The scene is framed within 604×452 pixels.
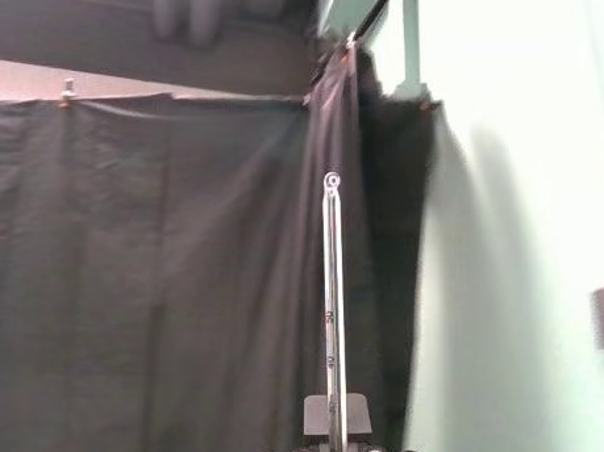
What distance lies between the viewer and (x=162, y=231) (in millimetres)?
1305

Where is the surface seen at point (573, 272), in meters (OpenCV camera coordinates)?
(0.463, 0.080, 0.879)

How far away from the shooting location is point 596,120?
0.863m

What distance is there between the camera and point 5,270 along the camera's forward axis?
1272 millimetres

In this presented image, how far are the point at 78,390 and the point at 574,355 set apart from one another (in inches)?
40.65

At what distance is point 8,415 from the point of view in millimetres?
1164

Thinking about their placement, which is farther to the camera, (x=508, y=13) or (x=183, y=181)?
(x=183, y=181)

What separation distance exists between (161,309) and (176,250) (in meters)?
0.150

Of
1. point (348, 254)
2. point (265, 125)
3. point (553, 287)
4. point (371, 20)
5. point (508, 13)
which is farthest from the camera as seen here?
point (371, 20)

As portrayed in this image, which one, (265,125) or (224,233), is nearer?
(224,233)

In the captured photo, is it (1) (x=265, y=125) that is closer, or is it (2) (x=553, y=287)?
(2) (x=553, y=287)

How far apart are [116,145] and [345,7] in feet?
4.432

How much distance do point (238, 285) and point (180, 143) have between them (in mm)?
417

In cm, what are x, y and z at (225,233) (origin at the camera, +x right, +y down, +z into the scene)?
(-19.2, 1.8, 130.5)

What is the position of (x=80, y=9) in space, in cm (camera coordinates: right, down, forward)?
(-129.1, -126.4, 300.2)

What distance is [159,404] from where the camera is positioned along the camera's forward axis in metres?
1.180

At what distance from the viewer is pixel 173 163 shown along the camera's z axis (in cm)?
136.3

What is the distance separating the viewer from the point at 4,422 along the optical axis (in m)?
1.159

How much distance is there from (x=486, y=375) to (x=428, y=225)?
0.461 m

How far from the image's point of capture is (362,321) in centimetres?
101.0

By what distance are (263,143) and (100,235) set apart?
1.584ft

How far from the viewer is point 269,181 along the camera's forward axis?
4.476ft

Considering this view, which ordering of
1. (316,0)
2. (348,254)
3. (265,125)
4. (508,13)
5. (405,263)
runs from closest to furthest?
(348,254) → (508,13) → (405,263) → (265,125) → (316,0)
